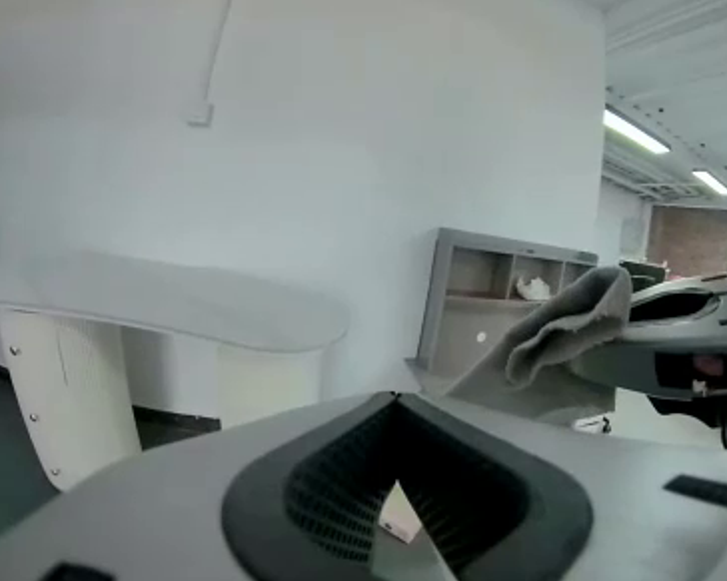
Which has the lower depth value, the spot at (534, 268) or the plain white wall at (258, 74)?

The plain white wall at (258, 74) is in front.

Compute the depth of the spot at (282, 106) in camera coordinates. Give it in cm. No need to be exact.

That's 102cm.

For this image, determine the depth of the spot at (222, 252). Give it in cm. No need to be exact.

About 113cm.

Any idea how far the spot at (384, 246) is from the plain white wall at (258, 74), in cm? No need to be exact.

That's roughly 85cm.

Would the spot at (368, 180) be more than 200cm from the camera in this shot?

nope

